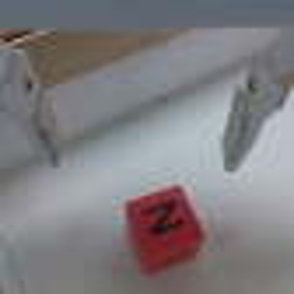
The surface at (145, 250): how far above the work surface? roughly 3.3 cm
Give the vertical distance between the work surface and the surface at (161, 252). roughly 3.3 cm
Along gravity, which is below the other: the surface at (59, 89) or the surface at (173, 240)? the surface at (173, 240)
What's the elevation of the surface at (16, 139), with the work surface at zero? roughly 2.8 cm
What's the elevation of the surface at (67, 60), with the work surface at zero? roughly 8.5 cm
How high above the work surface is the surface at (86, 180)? roughly 0.0 cm
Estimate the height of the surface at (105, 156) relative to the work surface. roughly 0.0 cm
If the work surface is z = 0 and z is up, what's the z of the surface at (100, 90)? roughly 4.0 cm
